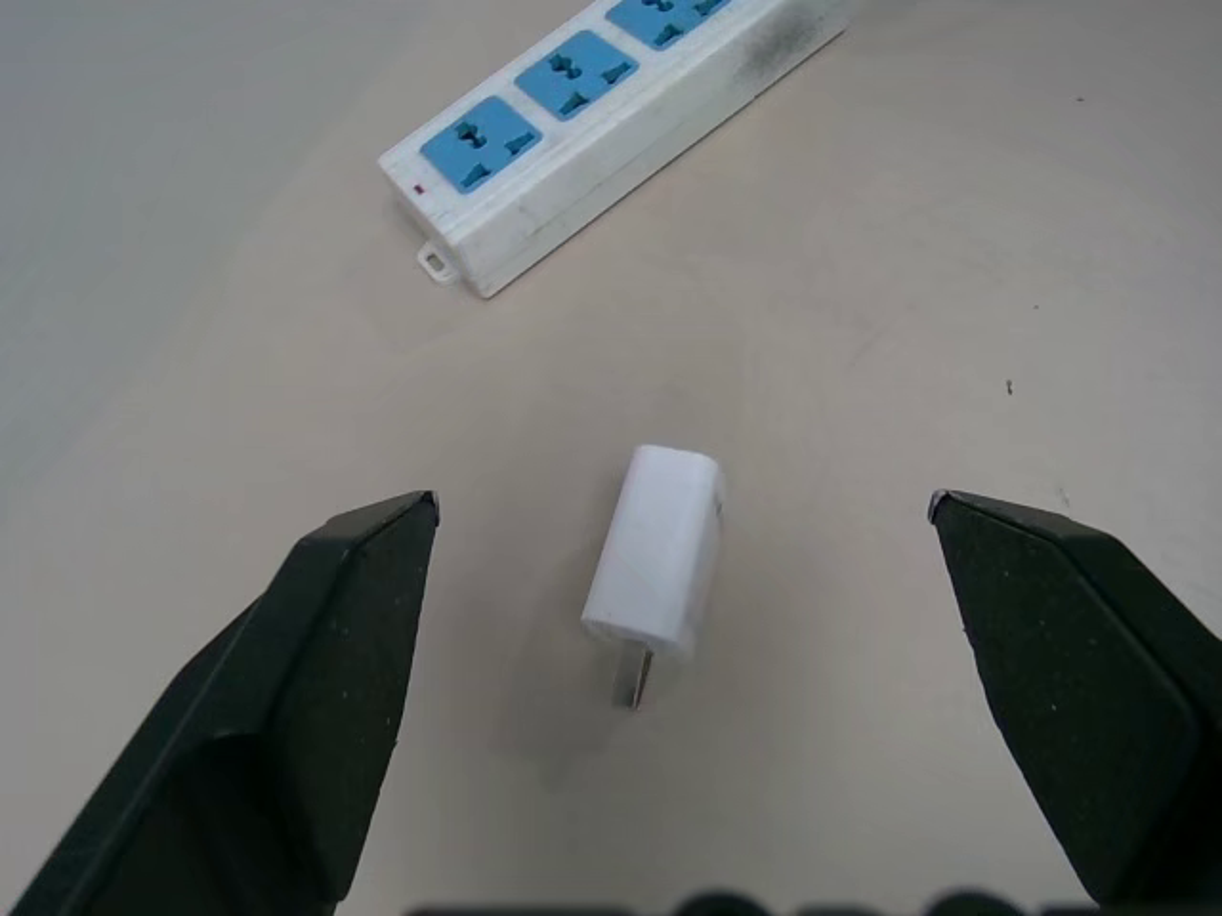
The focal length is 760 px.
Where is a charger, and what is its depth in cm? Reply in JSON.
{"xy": [659, 546], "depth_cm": 17.0}
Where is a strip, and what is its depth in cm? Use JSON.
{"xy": [602, 124], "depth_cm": 24.3}
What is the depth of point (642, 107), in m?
0.245
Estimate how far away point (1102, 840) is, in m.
0.068
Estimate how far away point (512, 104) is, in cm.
25.5
